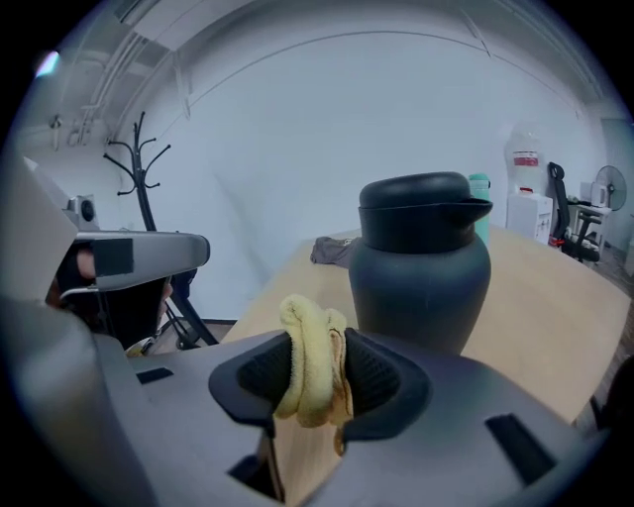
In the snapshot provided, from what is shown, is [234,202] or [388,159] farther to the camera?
[234,202]

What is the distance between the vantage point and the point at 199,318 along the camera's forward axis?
662 mm

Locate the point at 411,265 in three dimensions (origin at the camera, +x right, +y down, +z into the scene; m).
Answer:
(0.058, 0.007, 0.087)

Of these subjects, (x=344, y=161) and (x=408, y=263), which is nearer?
(x=408, y=263)

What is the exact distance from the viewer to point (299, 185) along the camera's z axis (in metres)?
0.904

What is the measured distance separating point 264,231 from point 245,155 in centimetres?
55.0

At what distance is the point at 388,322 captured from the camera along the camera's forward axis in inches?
4.38

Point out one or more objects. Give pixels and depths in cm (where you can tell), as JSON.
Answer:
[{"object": "coat stand", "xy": [142, 169]}, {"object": "bunched yellow cloth", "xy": [303, 357], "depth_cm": 8.5}]

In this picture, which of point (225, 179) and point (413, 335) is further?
point (225, 179)

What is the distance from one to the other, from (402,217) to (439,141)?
1.121 m

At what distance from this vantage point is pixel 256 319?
36.5 centimetres

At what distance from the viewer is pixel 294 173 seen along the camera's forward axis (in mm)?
878

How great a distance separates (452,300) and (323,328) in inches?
3.24

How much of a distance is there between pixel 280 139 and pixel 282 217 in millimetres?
514

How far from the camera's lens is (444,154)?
680 mm

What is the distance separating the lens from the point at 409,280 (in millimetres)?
87

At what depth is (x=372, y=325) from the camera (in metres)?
0.126

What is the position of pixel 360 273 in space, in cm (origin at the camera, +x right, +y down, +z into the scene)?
(3.2, 1.6, 11.8)
